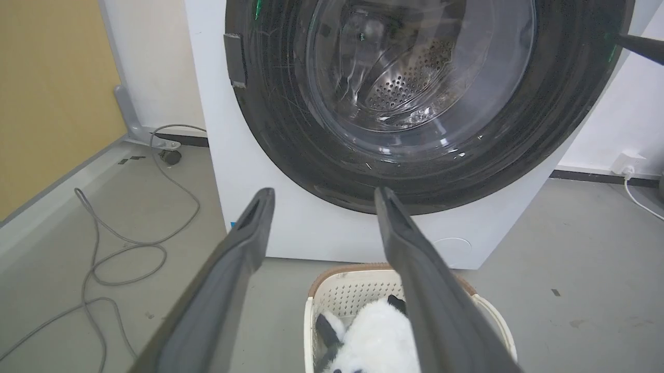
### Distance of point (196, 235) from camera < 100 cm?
Yes.

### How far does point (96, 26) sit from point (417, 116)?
97.2 cm.

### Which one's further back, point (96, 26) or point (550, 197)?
Point (550, 197).

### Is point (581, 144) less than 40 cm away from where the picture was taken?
No.

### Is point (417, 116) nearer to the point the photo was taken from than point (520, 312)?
Yes.

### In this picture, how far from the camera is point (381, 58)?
37.8 cm.

